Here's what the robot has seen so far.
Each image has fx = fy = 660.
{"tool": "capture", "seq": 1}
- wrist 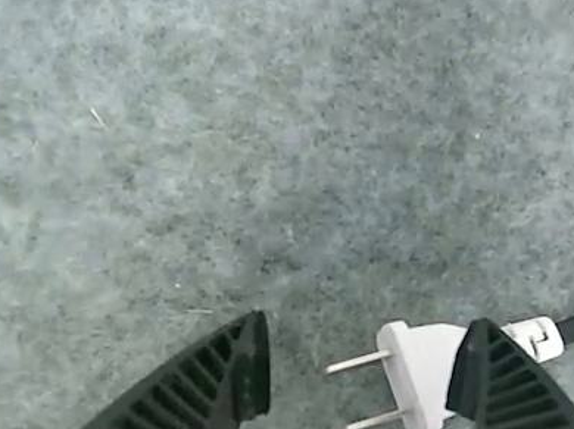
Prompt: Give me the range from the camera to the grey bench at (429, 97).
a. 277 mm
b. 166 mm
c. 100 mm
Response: b. 166 mm

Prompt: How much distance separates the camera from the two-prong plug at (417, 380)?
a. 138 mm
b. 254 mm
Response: a. 138 mm

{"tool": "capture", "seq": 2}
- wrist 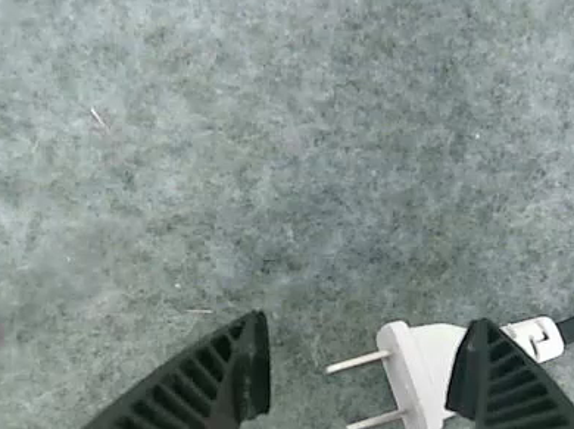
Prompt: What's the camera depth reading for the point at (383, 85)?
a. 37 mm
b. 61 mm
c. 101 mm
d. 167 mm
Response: d. 167 mm

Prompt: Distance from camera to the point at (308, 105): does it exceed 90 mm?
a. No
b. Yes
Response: b. Yes

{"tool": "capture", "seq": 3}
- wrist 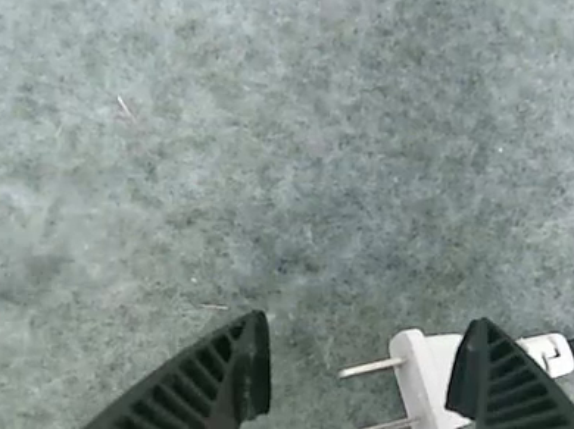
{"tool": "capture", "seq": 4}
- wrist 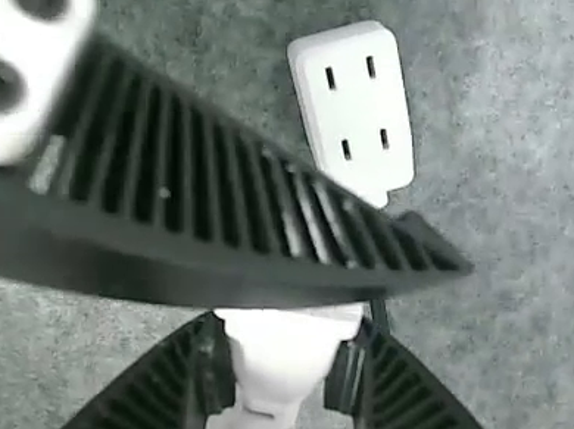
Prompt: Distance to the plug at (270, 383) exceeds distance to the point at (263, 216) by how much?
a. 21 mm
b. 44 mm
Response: b. 44 mm

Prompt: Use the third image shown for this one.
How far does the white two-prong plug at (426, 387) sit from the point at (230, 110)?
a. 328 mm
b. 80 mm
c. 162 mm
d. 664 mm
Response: b. 80 mm

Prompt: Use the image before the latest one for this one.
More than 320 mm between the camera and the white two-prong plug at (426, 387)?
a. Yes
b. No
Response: b. No

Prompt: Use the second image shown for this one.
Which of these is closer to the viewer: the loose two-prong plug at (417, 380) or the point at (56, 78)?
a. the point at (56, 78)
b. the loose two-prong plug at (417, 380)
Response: b. the loose two-prong plug at (417, 380)

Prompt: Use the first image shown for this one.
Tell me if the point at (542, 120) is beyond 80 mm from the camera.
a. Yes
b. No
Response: a. Yes

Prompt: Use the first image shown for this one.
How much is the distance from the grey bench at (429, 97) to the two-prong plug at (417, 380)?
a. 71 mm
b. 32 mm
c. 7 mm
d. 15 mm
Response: a. 71 mm

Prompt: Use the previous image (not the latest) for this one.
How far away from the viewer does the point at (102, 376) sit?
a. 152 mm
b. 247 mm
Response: a. 152 mm

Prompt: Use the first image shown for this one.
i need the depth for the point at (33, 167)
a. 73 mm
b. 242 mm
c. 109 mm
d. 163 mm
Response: d. 163 mm

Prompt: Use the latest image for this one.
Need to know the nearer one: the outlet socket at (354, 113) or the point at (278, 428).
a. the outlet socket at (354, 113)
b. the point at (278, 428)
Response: b. the point at (278, 428)

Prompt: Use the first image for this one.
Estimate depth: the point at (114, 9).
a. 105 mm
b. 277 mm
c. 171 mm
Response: c. 171 mm

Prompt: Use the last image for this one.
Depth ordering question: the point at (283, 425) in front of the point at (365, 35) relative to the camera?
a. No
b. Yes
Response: b. Yes

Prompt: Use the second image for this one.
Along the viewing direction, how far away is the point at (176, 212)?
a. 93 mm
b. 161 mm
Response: b. 161 mm

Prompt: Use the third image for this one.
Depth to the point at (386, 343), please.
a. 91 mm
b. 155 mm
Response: b. 155 mm

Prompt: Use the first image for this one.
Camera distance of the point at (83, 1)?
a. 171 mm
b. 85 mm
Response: a. 171 mm

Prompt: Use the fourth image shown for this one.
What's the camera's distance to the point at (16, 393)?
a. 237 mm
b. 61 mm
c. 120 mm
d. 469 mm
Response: a. 237 mm

